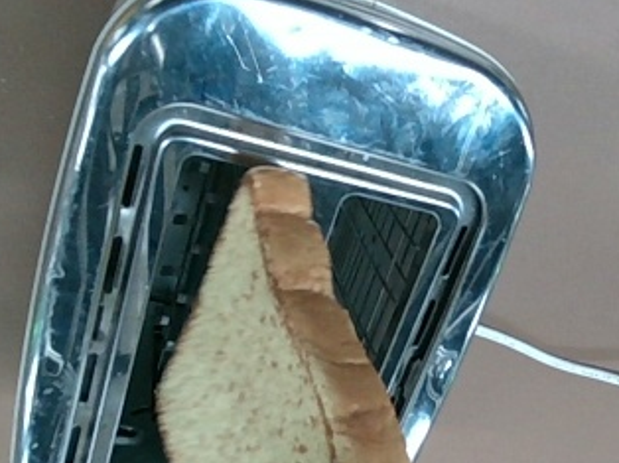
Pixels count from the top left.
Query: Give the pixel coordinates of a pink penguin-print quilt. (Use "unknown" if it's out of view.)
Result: unknown
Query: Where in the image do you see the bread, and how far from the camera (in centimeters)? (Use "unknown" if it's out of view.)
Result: (253, 440), 19.6 centimeters
